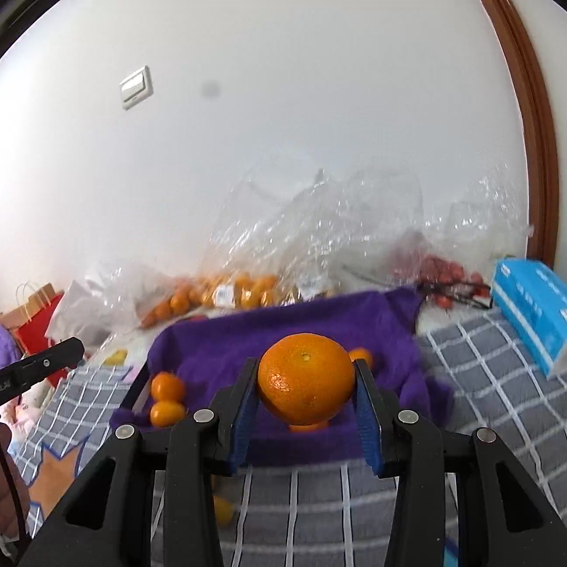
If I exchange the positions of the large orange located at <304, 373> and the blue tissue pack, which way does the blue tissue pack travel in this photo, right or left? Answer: Left.
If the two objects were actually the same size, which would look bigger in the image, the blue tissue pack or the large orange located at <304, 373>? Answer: The large orange.
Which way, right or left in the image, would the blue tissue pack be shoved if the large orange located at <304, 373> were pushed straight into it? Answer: Right.
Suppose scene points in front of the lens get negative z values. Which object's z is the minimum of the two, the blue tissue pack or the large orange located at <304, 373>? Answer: The blue tissue pack.
